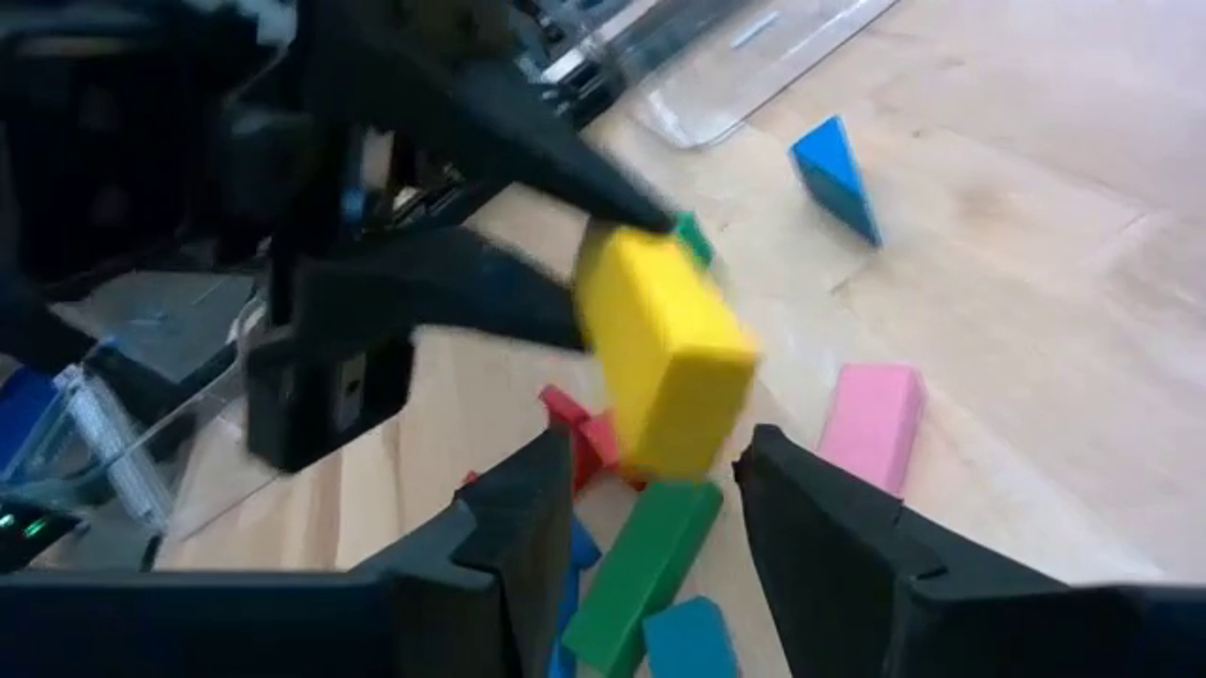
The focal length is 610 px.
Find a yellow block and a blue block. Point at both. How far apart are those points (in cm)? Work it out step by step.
Yellow block: at (675, 351), depth: about 8.9 cm
Blue block: at (688, 643), depth: about 18.7 cm
Difference across the image: about 9.3 cm
Depth difference = 18.7 - 8.9 = 9.8 cm
Straight-line distance = sqrt(difference across the image^2 + depth difference^2) = sqrt(9.3^2 + 9.8^2) = 13.5 cm
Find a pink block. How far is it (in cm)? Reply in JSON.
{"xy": [877, 403], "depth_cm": 20.2}
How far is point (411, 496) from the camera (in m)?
0.326
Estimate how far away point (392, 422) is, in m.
0.380
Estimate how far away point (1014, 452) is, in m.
0.183
